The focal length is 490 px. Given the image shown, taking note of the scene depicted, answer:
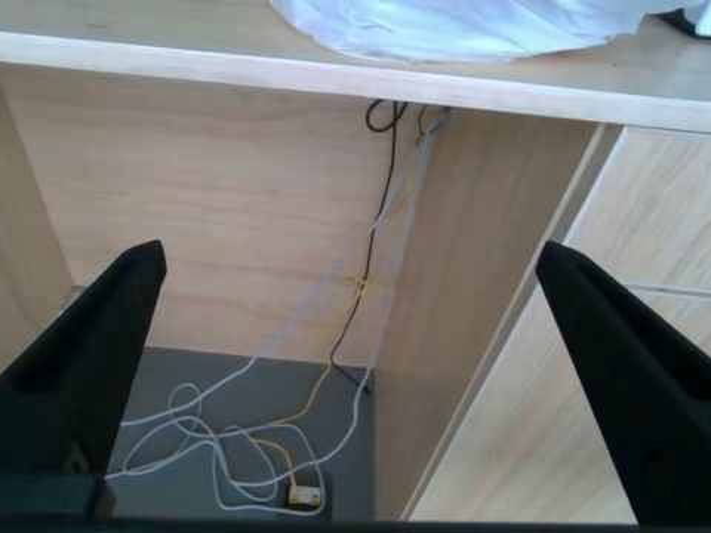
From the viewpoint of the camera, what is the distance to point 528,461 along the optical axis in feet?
1.926

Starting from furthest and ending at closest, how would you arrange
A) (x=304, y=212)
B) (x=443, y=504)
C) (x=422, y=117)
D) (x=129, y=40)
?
(x=304, y=212) → (x=422, y=117) → (x=443, y=504) → (x=129, y=40)

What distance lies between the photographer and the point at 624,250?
0.360 m

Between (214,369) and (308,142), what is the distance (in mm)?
659

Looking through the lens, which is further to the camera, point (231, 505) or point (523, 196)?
point (231, 505)

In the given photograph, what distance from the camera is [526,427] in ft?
1.745

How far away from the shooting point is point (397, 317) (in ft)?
3.270

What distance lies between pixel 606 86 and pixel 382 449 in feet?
2.842

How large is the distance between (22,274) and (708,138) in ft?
3.449

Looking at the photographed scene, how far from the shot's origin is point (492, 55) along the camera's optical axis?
11.75 inches

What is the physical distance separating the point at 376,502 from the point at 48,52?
0.984m

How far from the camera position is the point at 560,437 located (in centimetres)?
54.2

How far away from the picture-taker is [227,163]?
89.1 cm

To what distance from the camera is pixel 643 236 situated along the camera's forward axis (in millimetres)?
350

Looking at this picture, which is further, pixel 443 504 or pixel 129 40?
pixel 443 504

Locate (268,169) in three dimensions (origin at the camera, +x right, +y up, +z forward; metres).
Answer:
(-0.159, 0.178, 0.896)

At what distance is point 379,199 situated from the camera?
0.930 m

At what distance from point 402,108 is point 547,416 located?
0.521 m

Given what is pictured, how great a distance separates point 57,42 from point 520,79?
0.267 metres

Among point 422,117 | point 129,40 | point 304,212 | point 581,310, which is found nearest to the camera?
point 581,310

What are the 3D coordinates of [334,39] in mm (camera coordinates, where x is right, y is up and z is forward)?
(-13, 137, 297)

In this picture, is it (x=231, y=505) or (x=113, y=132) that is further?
(x=231, y=505)

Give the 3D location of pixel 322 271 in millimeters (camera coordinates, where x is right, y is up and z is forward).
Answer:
(-72, -11, 1058)
